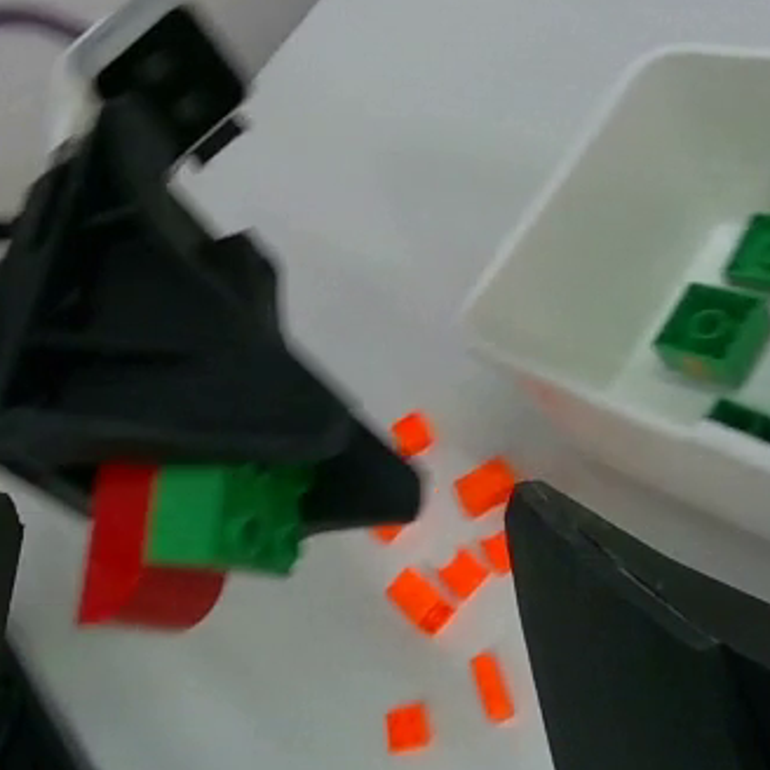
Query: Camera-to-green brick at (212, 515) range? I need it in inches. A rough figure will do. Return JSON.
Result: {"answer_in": 8}
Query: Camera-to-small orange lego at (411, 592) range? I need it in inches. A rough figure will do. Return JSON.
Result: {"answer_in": 15}
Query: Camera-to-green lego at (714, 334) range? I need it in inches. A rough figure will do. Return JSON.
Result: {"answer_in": 14}
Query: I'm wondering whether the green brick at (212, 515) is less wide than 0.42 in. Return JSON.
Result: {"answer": false}
